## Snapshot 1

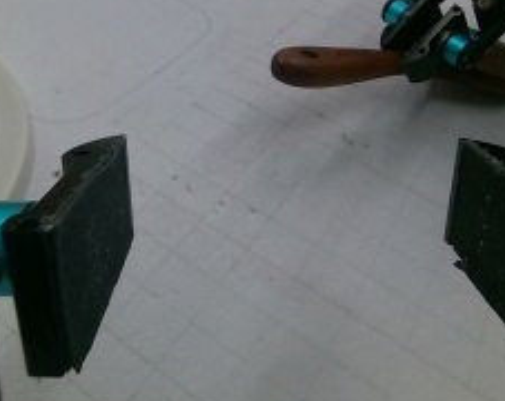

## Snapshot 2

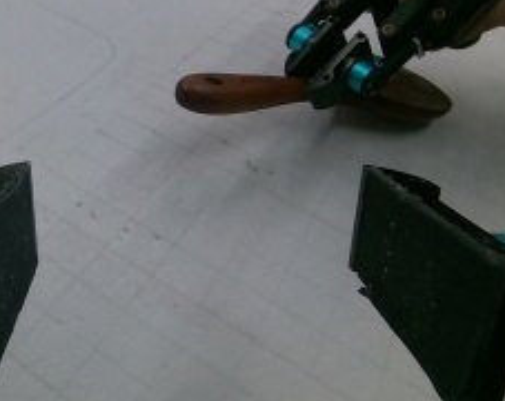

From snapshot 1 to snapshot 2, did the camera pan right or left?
right

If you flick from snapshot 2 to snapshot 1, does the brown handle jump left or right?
right

